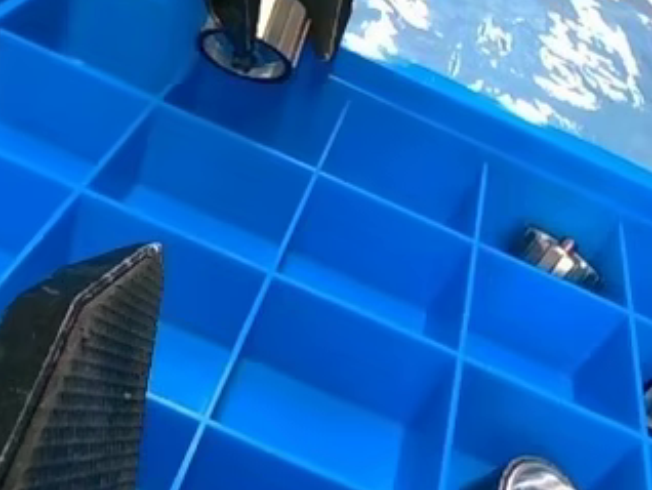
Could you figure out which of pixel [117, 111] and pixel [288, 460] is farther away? Pixel [117, 111]
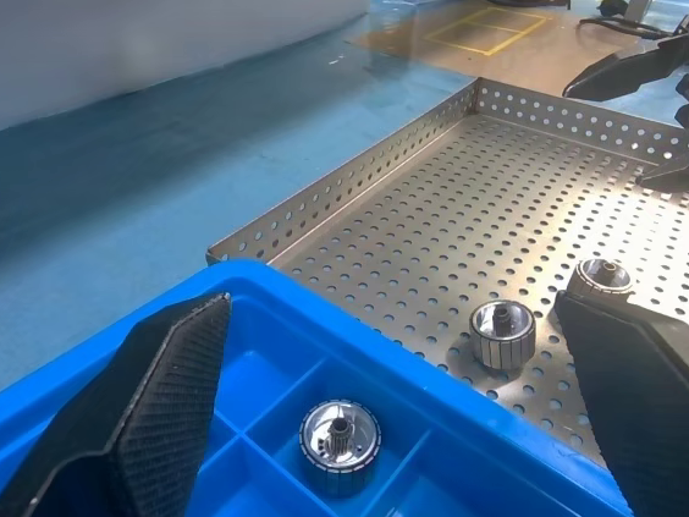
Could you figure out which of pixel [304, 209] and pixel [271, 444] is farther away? Pixel [304, 209]
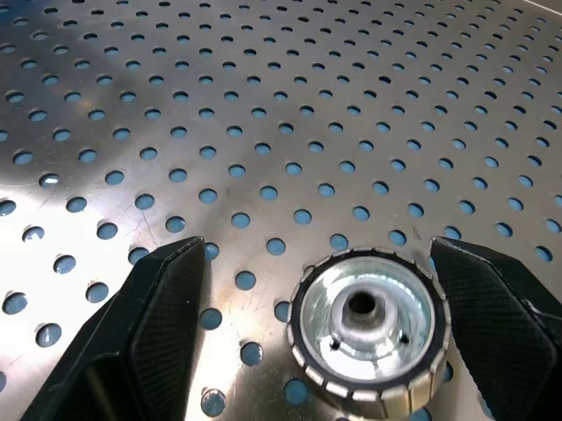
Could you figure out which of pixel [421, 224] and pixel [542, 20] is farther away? Pixel [542, 20]
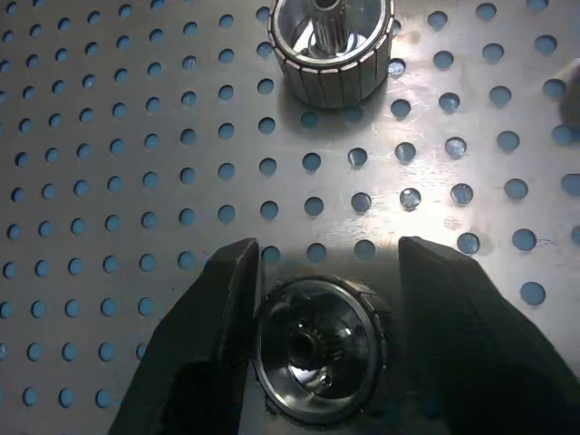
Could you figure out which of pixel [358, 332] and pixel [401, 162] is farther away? Pixel [401, 162]
